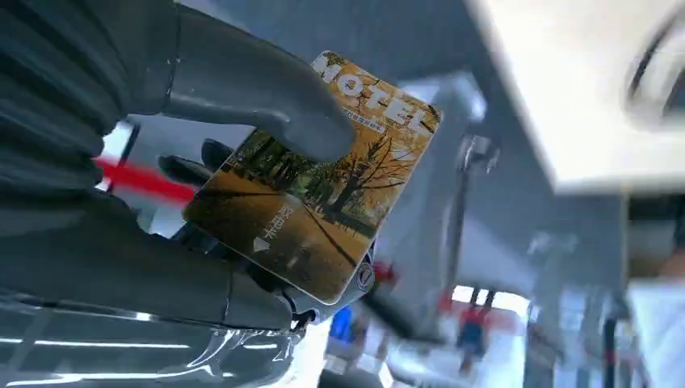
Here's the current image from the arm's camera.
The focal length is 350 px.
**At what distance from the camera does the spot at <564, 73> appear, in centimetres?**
22.5

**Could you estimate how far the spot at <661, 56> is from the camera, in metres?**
0.198

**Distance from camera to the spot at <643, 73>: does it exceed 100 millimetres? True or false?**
true

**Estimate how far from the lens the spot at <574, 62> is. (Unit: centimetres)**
21.4

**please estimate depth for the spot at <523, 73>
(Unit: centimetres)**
23.2

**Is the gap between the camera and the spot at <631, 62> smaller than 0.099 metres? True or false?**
false

